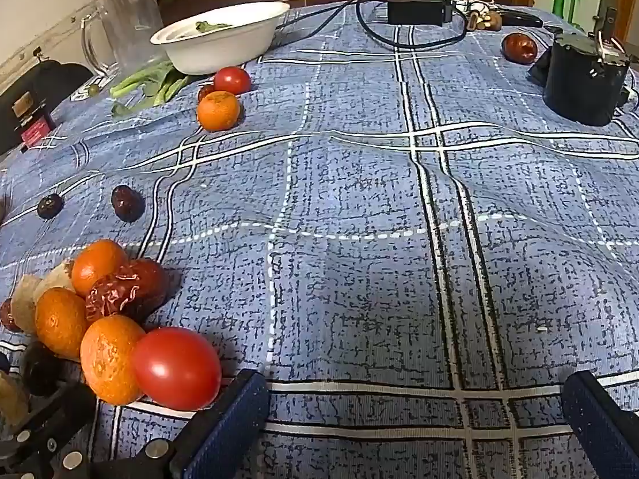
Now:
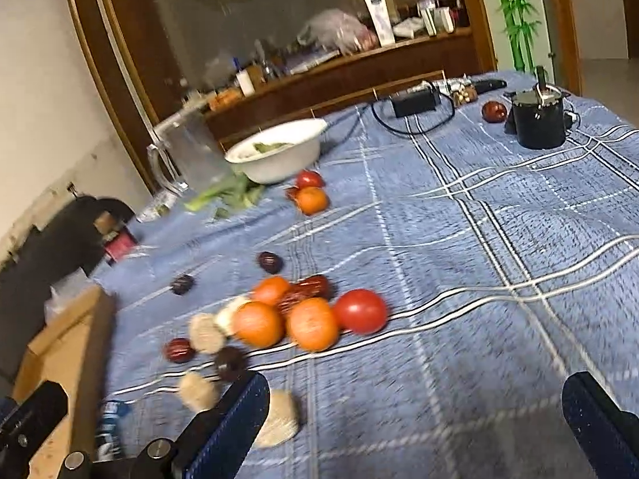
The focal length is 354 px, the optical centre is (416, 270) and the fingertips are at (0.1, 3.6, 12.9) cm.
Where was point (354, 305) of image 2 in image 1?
[163, 362]
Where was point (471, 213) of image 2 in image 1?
[434, 204]
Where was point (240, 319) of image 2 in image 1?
[44, 312]
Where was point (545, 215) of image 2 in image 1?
[569, 258]
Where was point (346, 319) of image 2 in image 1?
[147, 379]
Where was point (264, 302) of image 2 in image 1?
[76, 289]
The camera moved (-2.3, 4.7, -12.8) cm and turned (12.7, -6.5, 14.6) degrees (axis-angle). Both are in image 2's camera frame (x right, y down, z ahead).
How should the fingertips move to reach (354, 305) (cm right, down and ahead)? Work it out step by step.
Match in image 1: (163, 362)
Lens distortion: too large to triangulate
Depth by eye ~ 21.3 cm
Right of the camera = (x - centre x) * depth / focal length = (354 - 416) * 21.3 / 354 = -3.7 cm
Down from the camera = (y - centre y) * depth / focal length = (305 - 270) * 21.3 / 354 = 2.1 cm
From the fingertips = (right, down, depth) - fingertips = (-3.7, 2.1, 21.3) - (0.1, 3.6, 12.9) = (-3.8, -1.5, 8.4) cm
If I closed now, would that point be between the fingertips? no
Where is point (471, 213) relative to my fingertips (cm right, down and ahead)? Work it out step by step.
Match in image 1: (434, 204)
Lens distortion: small
Corrected for the turn = (434, 204) rotated by (-12.7, 6.5, -14.6) degrees = (466, 275)
Parallax in y = 275 - 213 = 62 px
Pixels from centre = 275 - 270 = 5 px
Depth = (focal length * move down - pixels from centre * move ahead) / parallax = (354 * 4.7 - 5 * (-12.8)) / 62 = (1663.8 - (-64)) / 62 = 1727.8 / 62 = 27.9 cm
Right of the camera = (x - centre x) * depth / focal length = (471 - 416) * 27.9 / 354 = 4.3 cm
Down from the camera = (y - centre y) * depth / focal length = (213 - 270) * 27.9 / 354 = -4.5 cm
From the fingertips = (right, down, depth) - fingertips = (4.3, -4.5, 27.9) - (0.1, 3.6, 12.9) = (4.2, -8.1, 15.0) cm
If I closed now, would that point be between the fingertips? no
